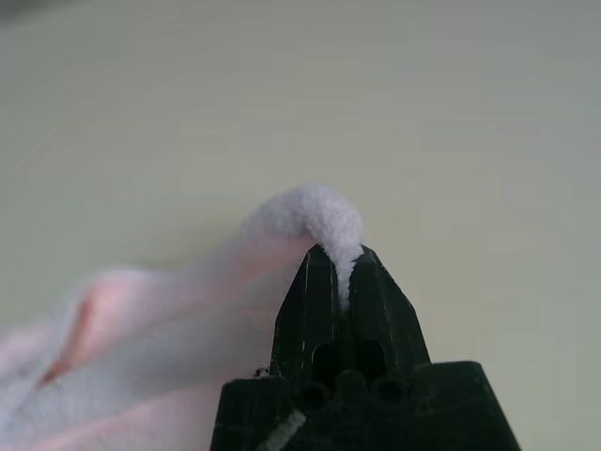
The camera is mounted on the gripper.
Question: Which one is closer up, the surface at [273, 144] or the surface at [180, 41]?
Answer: The surface at [273, 144]

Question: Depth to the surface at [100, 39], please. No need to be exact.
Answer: Approx. 49 cm

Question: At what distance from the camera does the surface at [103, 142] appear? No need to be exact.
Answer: Approx. 36 cm

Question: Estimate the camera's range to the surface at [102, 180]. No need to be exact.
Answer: Approx. 33 cm

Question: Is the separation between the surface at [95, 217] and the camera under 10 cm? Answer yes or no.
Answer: No

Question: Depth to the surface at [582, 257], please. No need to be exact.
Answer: Approx. 31 cm

